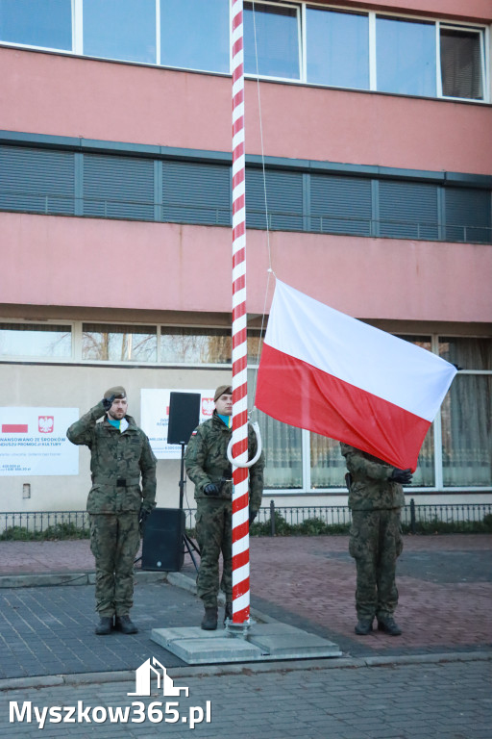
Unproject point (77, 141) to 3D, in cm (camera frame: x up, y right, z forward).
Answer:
(437, -324, 1761)

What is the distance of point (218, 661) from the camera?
7.07m

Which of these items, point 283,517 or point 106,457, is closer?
point 106,457

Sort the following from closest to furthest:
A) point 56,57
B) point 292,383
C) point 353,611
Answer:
point 292,383 → point 353,611 → point 56,57

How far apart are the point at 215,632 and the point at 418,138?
48.1ft

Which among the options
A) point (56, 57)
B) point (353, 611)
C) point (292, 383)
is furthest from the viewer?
point (56, 57)

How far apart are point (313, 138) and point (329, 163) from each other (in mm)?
608

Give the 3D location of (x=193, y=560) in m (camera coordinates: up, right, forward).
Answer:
(-2.52, -0.69, 12.12)

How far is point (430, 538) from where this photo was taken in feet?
60.4

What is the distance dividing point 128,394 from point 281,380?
427 inches

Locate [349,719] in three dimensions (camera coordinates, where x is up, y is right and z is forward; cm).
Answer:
(-218, 65, 573)

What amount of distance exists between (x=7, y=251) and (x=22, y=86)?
10.6 feet

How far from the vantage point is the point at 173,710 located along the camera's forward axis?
5848 millimetres

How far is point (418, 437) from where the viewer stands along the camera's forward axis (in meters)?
8.12

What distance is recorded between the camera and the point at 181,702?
238 inches

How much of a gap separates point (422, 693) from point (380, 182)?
1494 centimetres

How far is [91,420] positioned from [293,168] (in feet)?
40.0

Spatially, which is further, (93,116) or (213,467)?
(93,116)

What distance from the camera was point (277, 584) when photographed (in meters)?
11.6

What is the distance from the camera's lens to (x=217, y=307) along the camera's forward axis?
59.4 ft

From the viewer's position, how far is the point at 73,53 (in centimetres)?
1767

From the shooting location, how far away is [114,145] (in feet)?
58.4

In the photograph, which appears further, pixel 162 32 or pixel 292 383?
pixel 162 32
